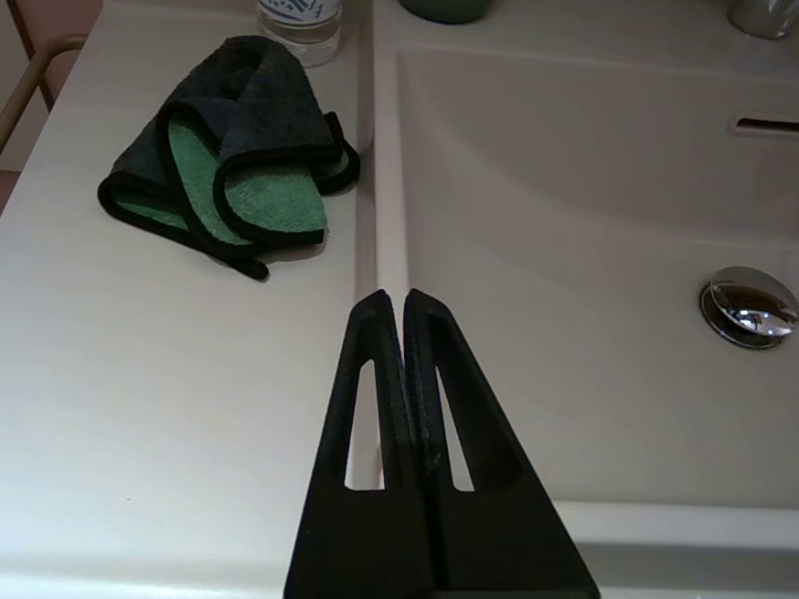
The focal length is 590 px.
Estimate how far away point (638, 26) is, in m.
0.452
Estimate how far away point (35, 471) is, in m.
0.273
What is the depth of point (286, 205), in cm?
35.3
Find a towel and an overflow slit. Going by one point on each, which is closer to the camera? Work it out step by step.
Towel: at (236, 156), depth ≈ 34.0 cm
Overflow slit: at (769, 125), depth ≈ 44.3 cm
Comparison: 34.0 < 44.3
Closer: towel
